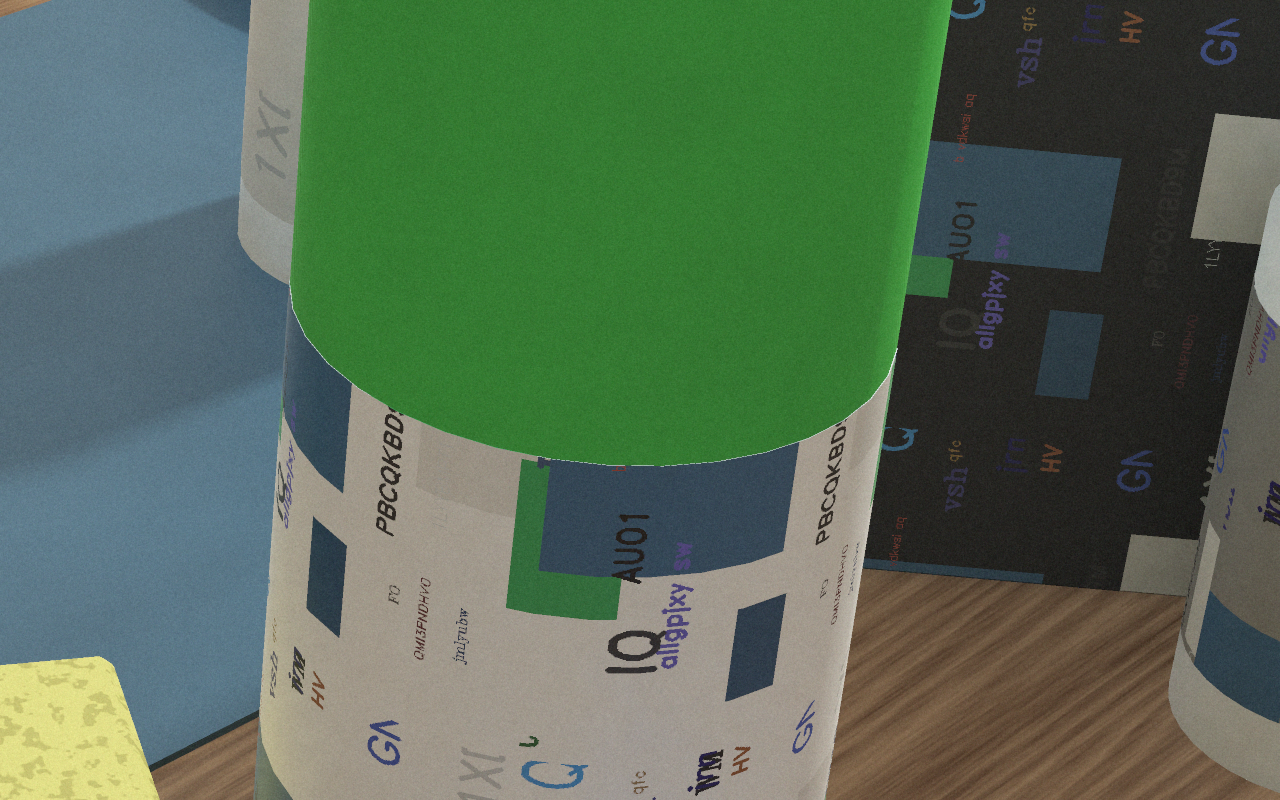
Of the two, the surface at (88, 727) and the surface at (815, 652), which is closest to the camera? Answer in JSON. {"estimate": "surface at (815, 652)"}
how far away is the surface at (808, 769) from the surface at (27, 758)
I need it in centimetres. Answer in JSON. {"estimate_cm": 14.6}
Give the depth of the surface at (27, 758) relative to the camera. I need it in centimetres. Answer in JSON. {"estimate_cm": 67.1}
